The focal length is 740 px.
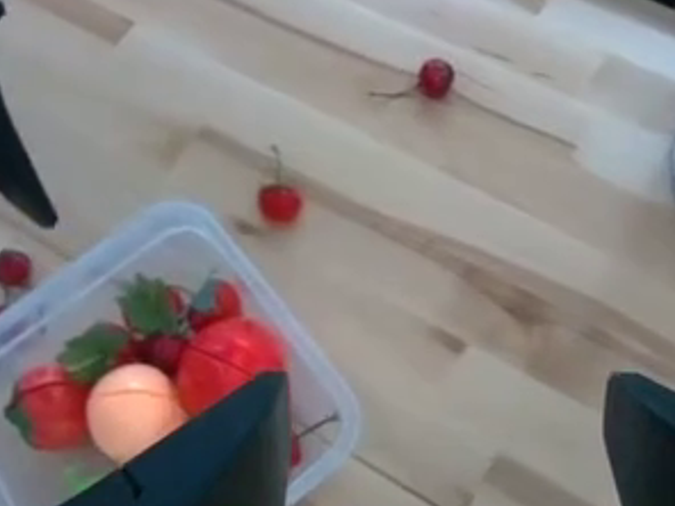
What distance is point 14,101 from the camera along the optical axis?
1.752 ft

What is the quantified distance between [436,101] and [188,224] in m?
0.18

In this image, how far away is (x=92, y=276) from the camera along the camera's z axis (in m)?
0.40

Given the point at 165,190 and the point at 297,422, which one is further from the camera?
the point at 165,190

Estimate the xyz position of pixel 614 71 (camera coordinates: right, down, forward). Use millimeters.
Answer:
(179, -117, 473)

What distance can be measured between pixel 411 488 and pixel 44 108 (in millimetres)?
354

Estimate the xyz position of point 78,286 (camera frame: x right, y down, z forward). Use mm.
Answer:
(-133, 17, 397)

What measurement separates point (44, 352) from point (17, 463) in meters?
0.07

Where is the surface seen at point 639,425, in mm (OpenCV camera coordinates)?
(39, 22, 92)

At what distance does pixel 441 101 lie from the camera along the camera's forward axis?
48.2cm

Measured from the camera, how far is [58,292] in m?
0.39

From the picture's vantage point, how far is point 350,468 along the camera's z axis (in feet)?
1.31

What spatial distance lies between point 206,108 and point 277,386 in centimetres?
42.9

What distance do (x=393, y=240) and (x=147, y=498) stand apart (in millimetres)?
386

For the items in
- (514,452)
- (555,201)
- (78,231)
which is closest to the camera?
(514,452)

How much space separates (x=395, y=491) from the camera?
1.282 feet

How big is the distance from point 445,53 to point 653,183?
6.30 inches

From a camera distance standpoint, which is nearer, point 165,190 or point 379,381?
point 379,381

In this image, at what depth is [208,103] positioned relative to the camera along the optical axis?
1.667 ft

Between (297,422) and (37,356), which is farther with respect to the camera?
(37,356)

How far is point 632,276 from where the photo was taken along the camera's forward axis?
41.7 centimetres

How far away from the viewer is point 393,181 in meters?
0.47

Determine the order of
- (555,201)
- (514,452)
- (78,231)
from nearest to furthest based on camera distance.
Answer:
1. (514,452)
2. (555,201)
3. (78,231)
